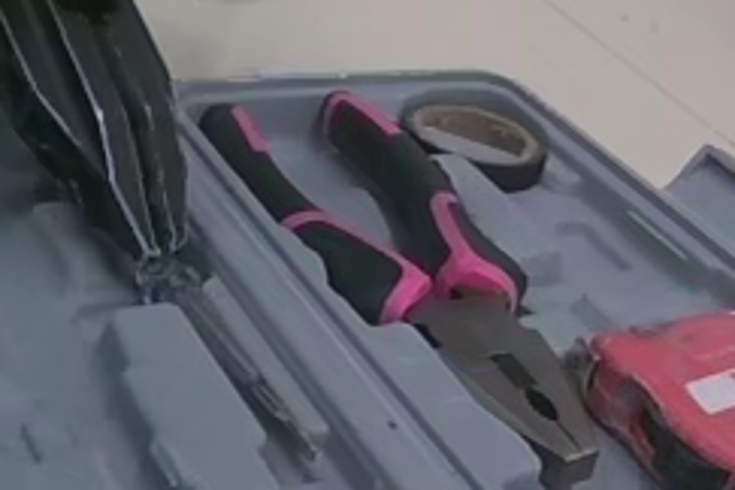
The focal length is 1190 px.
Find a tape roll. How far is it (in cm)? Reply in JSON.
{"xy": [461, 131], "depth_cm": 36.9}
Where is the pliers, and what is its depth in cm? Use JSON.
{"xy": [446, 282], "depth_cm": 28.1}
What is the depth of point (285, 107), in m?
0.341
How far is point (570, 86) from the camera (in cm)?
44.8
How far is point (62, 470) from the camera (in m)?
0.203
